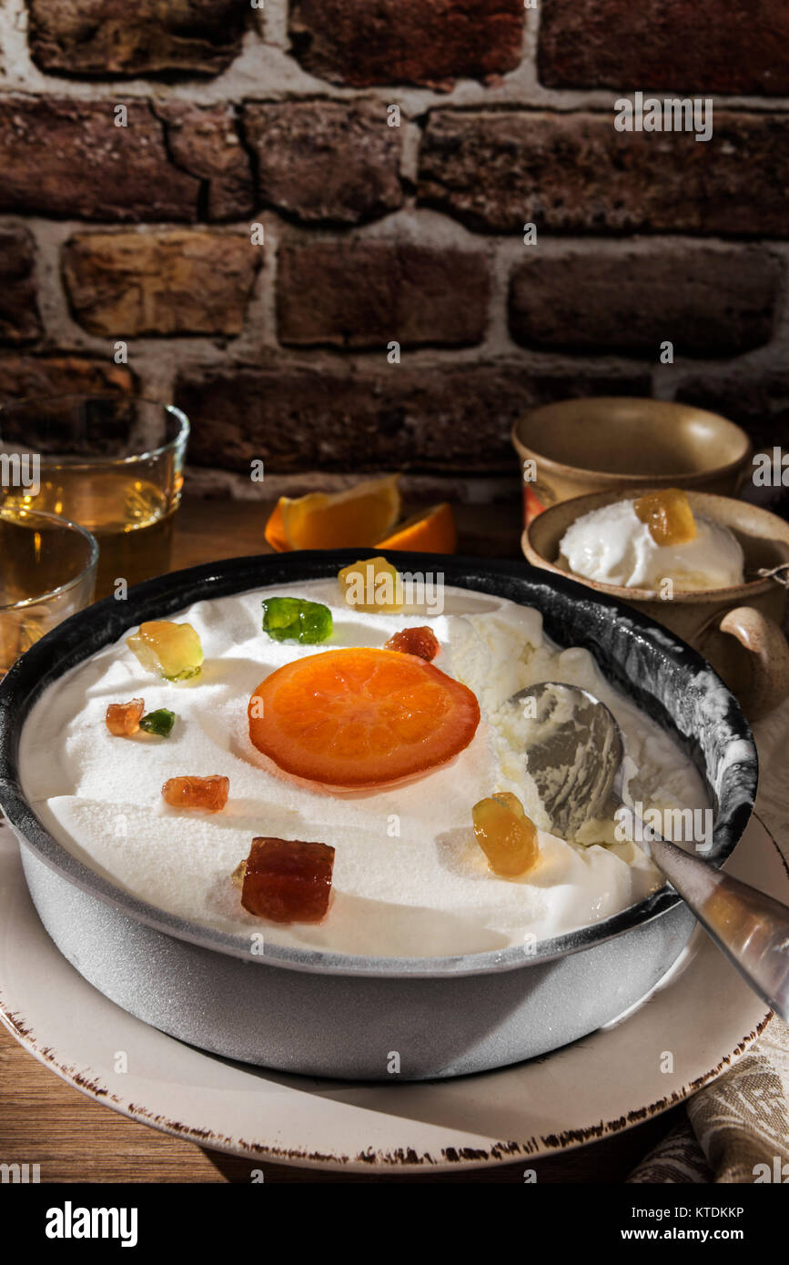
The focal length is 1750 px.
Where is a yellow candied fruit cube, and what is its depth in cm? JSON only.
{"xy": [506, 835], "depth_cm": 45.7}
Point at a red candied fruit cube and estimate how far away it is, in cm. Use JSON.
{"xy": [288, 879], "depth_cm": 43.6}
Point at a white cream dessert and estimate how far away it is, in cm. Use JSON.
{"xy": [369, 829], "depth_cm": 47.0}
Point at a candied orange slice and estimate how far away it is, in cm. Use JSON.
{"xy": [360, 717], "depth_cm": 50.5}
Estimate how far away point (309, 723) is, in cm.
50.2
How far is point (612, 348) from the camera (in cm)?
75.8
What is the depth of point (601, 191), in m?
0.726
